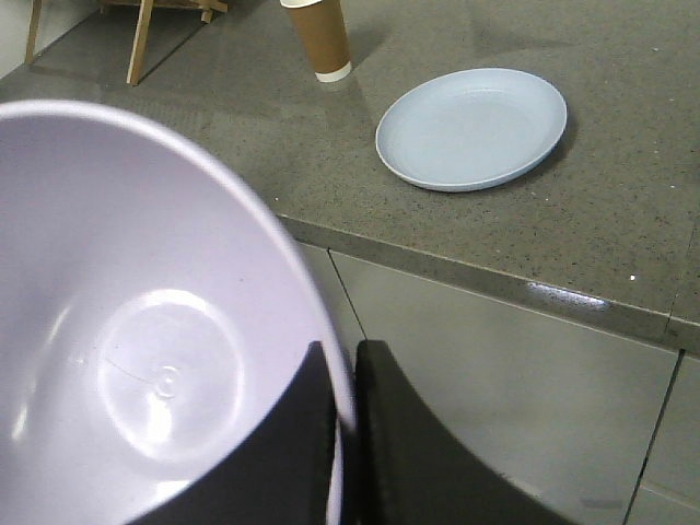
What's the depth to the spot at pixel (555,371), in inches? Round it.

About 24 in

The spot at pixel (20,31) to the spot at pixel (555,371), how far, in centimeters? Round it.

About 134 cm

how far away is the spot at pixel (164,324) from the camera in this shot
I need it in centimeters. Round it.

About 16 cm

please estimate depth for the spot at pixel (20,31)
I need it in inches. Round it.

About 49 in

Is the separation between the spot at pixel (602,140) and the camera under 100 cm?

Yes

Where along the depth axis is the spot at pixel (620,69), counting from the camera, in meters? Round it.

About 0.67 m

